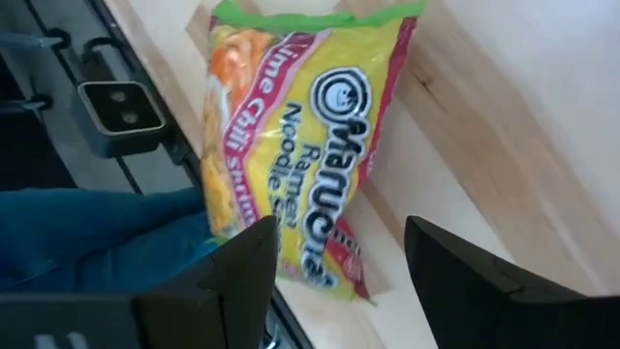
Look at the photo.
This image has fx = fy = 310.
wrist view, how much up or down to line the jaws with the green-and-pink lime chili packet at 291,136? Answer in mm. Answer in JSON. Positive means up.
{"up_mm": 27}

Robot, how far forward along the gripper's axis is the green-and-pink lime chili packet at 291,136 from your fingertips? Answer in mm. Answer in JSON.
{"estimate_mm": 27}

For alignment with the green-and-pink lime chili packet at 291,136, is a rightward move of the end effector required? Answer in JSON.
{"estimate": false}

